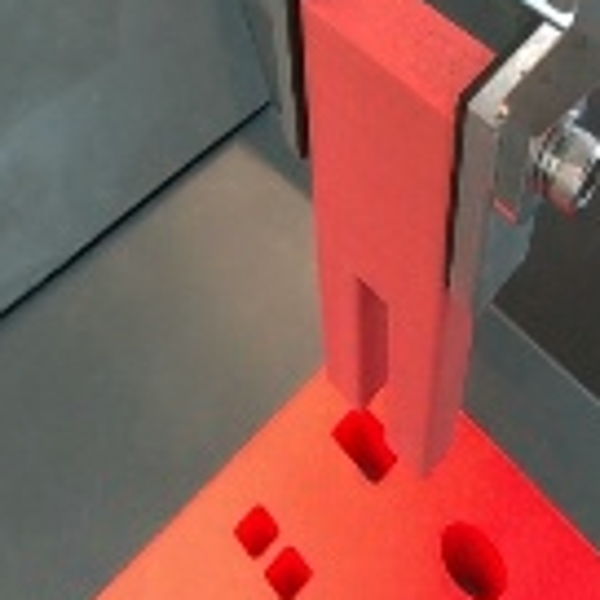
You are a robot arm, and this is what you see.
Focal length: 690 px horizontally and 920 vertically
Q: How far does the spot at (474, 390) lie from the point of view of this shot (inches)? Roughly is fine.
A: 18
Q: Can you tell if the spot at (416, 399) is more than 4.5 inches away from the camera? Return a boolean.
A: True
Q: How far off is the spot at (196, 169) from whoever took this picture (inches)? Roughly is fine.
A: 23
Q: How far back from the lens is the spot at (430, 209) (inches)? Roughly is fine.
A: 5
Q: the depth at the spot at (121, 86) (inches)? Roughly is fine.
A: 22
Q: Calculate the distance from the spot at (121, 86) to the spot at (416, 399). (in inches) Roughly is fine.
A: 18
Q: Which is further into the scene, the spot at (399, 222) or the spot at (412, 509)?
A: spot at (412, 509)
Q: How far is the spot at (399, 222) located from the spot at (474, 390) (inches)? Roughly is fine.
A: 13
